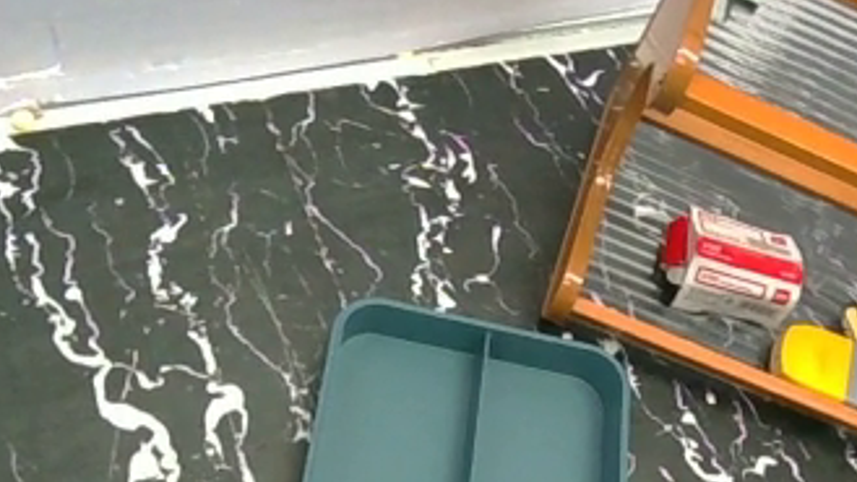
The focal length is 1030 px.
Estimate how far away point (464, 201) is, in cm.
59.9
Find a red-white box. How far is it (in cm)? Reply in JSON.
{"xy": [725, 267], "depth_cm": 58.6}
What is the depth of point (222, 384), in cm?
50.3
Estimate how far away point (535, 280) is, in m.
0.589
